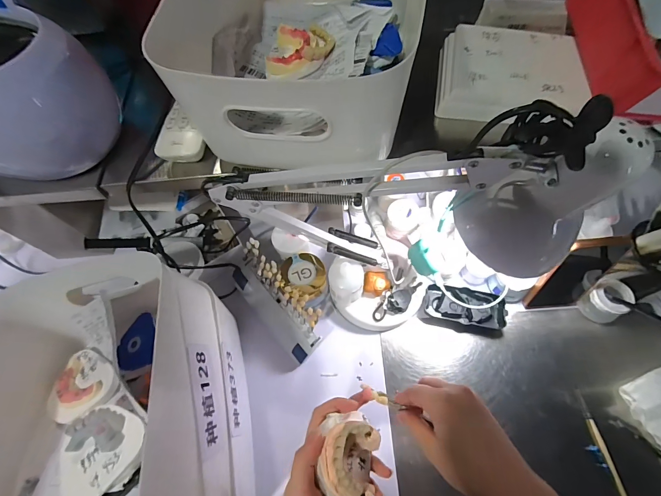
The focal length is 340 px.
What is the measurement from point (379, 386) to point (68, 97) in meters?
0.476

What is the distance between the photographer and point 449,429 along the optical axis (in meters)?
0.263

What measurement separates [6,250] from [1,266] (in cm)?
3.2

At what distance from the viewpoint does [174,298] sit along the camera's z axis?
319 mm

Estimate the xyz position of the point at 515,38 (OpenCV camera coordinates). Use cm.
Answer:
(19.4, -22.0, 35.3)

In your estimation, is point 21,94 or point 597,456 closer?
point 21,94

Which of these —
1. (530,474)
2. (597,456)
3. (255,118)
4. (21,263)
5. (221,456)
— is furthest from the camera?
(21,263)

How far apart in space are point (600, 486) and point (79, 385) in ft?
2.025

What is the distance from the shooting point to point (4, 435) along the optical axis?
326 millimetres

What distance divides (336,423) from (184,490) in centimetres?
12.8

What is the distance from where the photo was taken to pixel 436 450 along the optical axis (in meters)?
0.274

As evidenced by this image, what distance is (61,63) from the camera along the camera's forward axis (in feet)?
0.957

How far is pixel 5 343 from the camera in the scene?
341 mm

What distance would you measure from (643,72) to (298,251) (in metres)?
0.402

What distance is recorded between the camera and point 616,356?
471 millimetres

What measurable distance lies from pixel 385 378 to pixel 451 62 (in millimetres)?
399

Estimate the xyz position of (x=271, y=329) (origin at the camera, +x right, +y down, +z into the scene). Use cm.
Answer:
(-8.7, 12.0, 49.3)

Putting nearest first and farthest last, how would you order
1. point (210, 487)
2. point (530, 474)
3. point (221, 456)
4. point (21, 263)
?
point (530, 474), point (210, 487), point (221, 456), point (21, 263)

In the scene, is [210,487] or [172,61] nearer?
[210,487]

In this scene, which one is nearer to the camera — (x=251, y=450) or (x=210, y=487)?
(x=210, y=487)

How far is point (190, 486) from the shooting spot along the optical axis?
257mm

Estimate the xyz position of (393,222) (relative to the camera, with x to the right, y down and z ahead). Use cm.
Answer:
(10.1, -4.1, 53.6)

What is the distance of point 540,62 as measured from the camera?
13.36 inches
